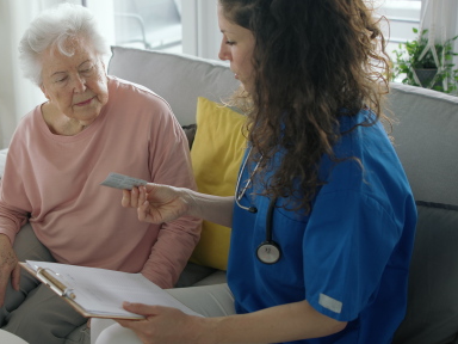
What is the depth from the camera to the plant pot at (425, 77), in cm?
217.0
